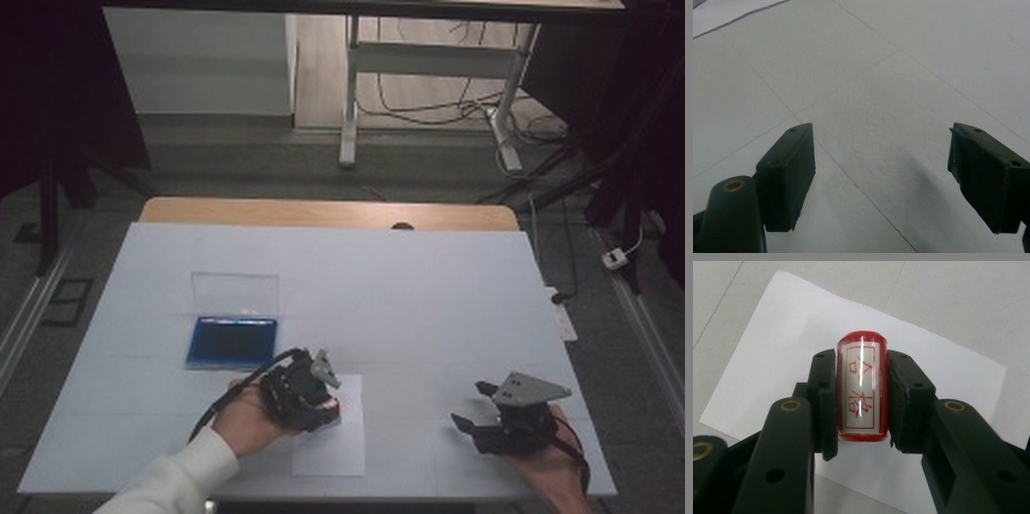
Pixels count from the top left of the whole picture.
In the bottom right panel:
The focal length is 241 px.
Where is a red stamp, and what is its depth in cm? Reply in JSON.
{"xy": [860, 390], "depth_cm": 10.2}
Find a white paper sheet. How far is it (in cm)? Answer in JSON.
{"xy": [959, 370], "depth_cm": 14.4}
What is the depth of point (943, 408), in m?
0.08
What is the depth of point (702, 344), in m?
0.14
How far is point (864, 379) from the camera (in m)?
0.10
